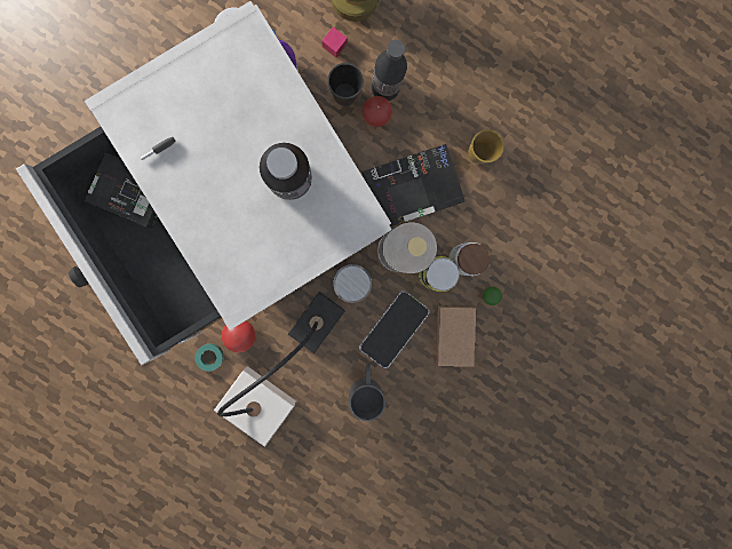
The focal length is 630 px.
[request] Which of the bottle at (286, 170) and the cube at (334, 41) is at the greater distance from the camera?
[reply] the cube
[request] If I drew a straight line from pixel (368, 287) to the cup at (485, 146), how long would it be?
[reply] 0.40m
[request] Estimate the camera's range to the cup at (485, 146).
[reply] 1.31m
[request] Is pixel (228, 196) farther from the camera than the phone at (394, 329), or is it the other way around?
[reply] the phone at (394, 329)
